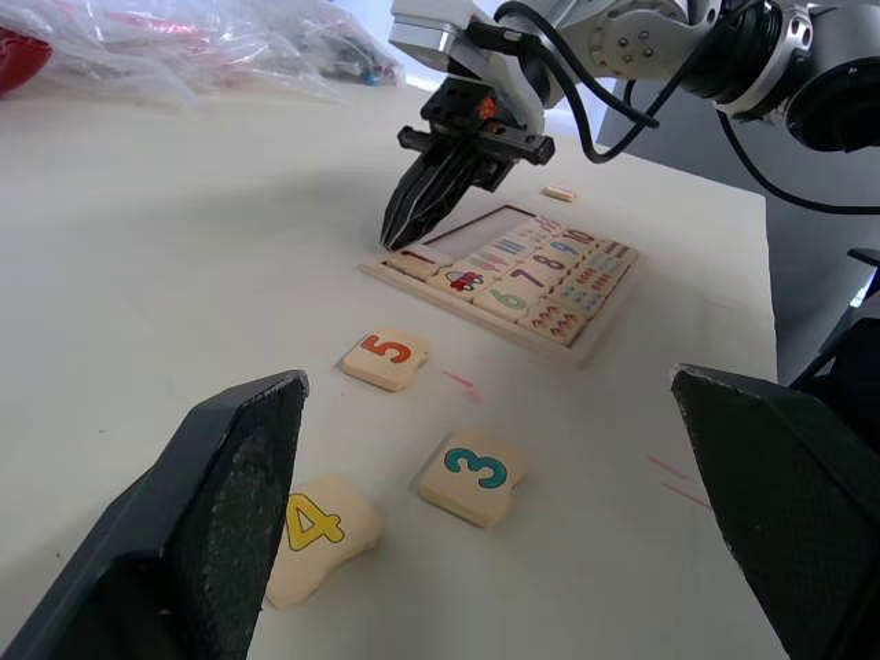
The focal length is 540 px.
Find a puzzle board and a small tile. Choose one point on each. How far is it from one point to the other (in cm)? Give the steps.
Puzzle board: pixel (545, 282), depth ~ 32.0 cm
Small tile: pixel (469, 480), depth ~ 17.4 cm
Gap in the image plane ~ 9.3 cm
Depth gap = 32.0 - 17.4 = 14.6 cm
Total distance = sqrt(gap in the image plane**2 + depth gap**2) = sqrt(9.3**2 + 14.6**2) = 17.3 cm
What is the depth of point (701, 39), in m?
0.30
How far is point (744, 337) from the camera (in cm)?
32.3
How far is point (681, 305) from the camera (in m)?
0.34
